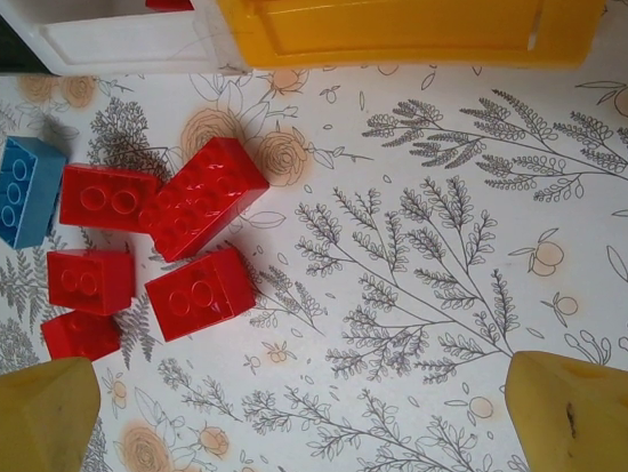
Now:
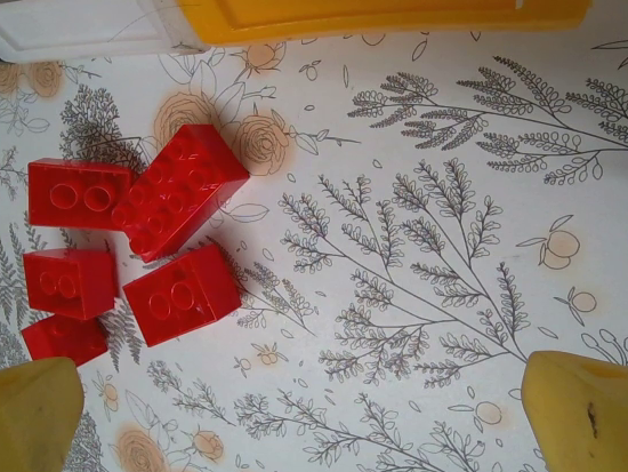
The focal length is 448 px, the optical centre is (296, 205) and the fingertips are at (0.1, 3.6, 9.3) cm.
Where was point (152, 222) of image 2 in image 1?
[178, 224]
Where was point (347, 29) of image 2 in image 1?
[378, 60]
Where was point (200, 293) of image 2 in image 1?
[220, 291]
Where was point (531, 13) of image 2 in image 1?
[540, 54]
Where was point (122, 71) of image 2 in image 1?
[154, 87]
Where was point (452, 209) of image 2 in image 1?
[453, 221]
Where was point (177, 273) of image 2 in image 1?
[196, 274]
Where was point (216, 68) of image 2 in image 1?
[243, 88]
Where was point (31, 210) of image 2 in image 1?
[62, 210]
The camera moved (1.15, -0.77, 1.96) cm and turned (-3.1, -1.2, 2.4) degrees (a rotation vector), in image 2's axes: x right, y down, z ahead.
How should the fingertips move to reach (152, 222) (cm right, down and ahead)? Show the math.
In image 1: (178, 224)
Lens distortion: small
With the camera's turn undone = (178, 224) rotated by (3.1, 1.2, -2.4) degrees = (188, 204)
Parallax in x = 188 − 152 = 36 px
Pixels from centre = 188 − 296 = -108 px
Depth = (focal length × move right − pixels from centre × move ahead) / parallax = (448 × 1.15 − (-108) × 1.96) / 36 = (515.2 − (-211.68)) / 36 = 726.88 / 36 = 20.2 cm
Right of the camera = (x − centre x) × depth / focal length = (152 − 296) × 20.2 / 448 = -6.5 cm
Down from the camera = (y − centre y) × depth / focal length = (222 − 205) × 20.2 / 448 = 0.8 cm
From the fingertips = (right, down, depth) − fingertips = (-6.5, 0.8, 20.2) − (0.1, 3.6, 9.3) = (-6.6, -2.8, 10.9) cm
Is that point where the fingertips would close? no
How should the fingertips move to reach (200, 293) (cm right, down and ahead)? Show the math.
In image 1: (220, 291)
Lens distortion: small
With the camera's turn undone = (220, 291) rotated by (3.1, 1.2, -2.4) degrees = (233, 269)
Parallax in x = 233 − 200 = 33 px
Pixels from centre = 233 − 296 = -63 px
Depth = (focal length × move right − pixels from centre × move ahead) / parallax = (448 × 1.15 − (-63) × 1.96) / 33 = (515.2 − (-123.48)) / 33 = 638.68 / 33 = 19.4 cm
Right of the camera = (x − centre x) × depth / focal length = (200 − 296) × 19.4 / 448 = -4.2 cm
Down from the camera = (y − centre y) × depth / focal length = (293 − 205) × 19.4 / 448 = 3.8 cm
From the fingertips = (right, down, depth) − fingertips = (-4.2, 3.8, 19.4) − (0.1, 3.6, 9.3) = (-4.3, 0.2, 10.1) cm
Is that point where the fingertips would close? no
